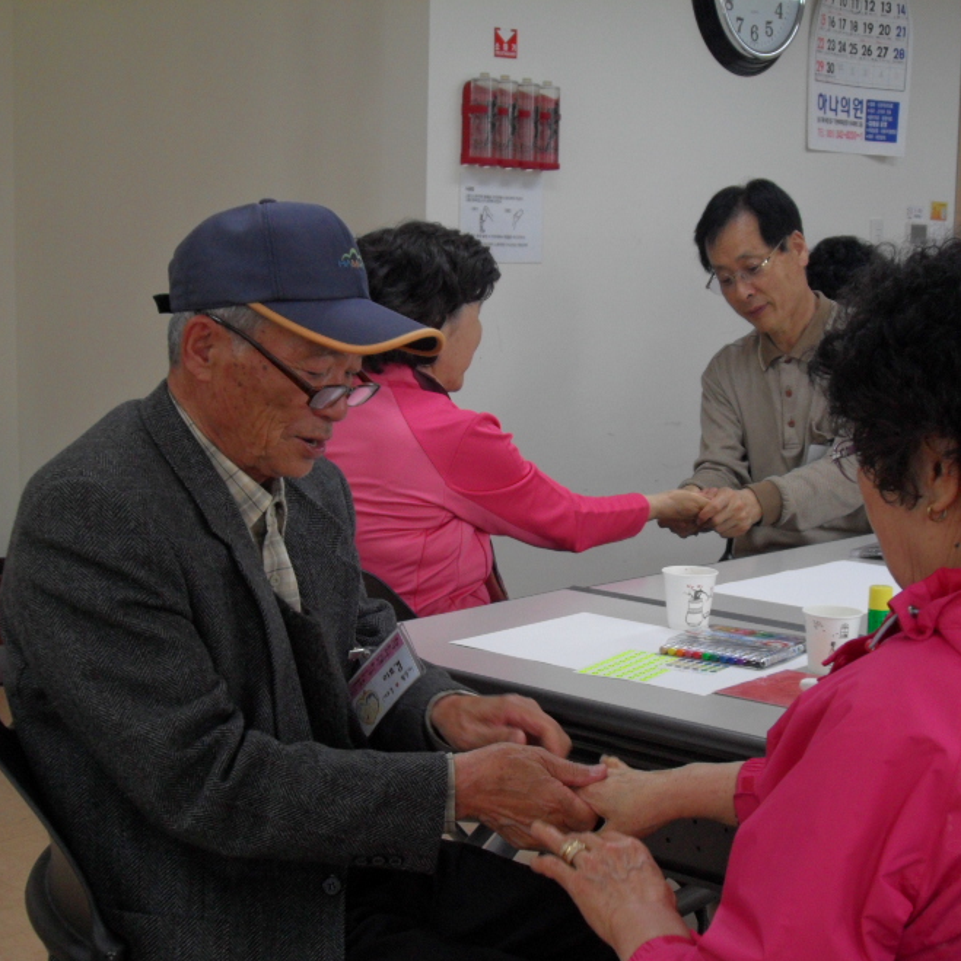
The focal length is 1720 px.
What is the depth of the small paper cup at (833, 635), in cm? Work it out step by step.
Endpoints: (824, 605), (824, 674)
Actual size: about 8.1 cm
Apparent size = 674 - 605 = 69 px
Distance = focal length * actual size / apparent size = 1720 * 8.1 / 69 = 201.9 cm
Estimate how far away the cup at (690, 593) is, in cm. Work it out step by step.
Endpoints: (689, 565), (689, 629)
Actual size: about 8.4 cm
Apparent size = 629 - 565 = 64 px
Distance = focal length * actual size / apparent size = 1720 * 8.4 / 64 = 225.8 cm
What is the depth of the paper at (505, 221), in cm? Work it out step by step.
Endpoints: (500, 167), (500, 263)
Actual size: about 24.9 cm
Apparent size = 263 - 167 = 96 px
Distance = focal length * actual size / apparent size = 1720 * 24.9 / 96 = 446.1 cm
